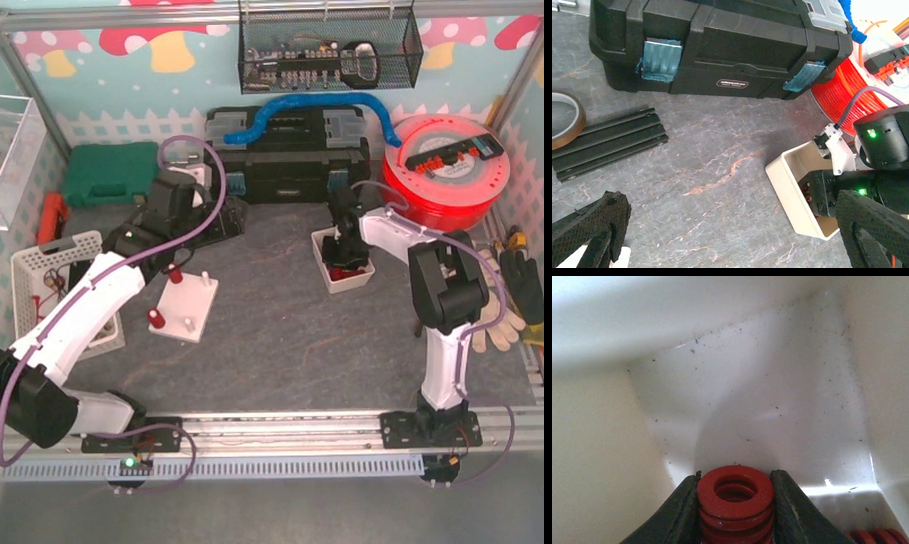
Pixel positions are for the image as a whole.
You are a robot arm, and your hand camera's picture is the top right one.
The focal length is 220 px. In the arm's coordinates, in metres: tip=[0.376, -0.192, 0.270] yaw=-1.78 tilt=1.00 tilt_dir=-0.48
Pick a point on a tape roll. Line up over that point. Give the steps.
Tape roll: at (566, 120)
Where the gripper would land: (668, 242)
Offset right in the image ≈ -0.171 m
Offset up in the image ≈ 0.159 m
Image right, in the arm's axes = (cos(yaw), sin(yaw)) = (cos(-1.78), sin(-1.78)) = (-0.208, -0.978)
Image up, in the arm's axes = (-sin(yaw), cos(yaw)) = (0.978, -0.208)
Move = offset right × image right + offset up × image up = -0.171 × (-0.208, -0.978) + 0.159 × (0.978, -0.208) = (0.191, 0.134) m
Target = tip + move = (0.376, -0.192) + (0.191, 0.134) = (0.567, -0.058) m
Distance to move = √(0.191² + 0.134²) = 0.233 m
Lined up already (within 0.02 m)? 0.233 ≥ 0.02, so no
